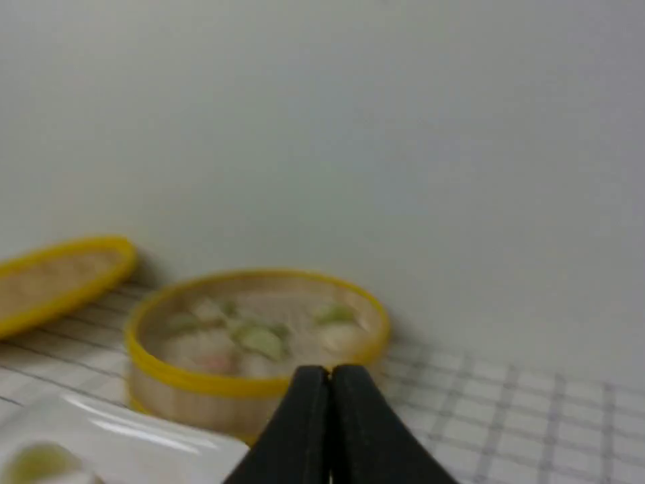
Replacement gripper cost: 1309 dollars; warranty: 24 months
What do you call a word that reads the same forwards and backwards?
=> A palindrome
Distance of the spot at (145,406) from the lens? Roughly is fine.
=> about 509 millimetres
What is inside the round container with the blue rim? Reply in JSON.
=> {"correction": "The round container's rim is yellow, not blue.", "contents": "several pale, green and pinkish pieces"}
Is it the spot at (629,54) or the spot at (575,283) that's closer to the camera?
=> the spot at (629,54)
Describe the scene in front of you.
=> A round, yellow-rimmed container holding pale, green and pinkish pieces sits on a white surface with a grid of dark lines. A similar yellow-rimmed object is at the left, and a whitish tray or plate with something greenish on it is in the near left corner. Your dark gripper reaches in from the bottom, and a plain grey wall fills the background.
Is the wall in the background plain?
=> Yes, the wall is a plain grey.
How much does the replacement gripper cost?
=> The replacement gripper costs 1309 dollars.
How far is the basket at (191,396) from me, looking through this camera? Roughly is fine.
=> about 478 millimetres
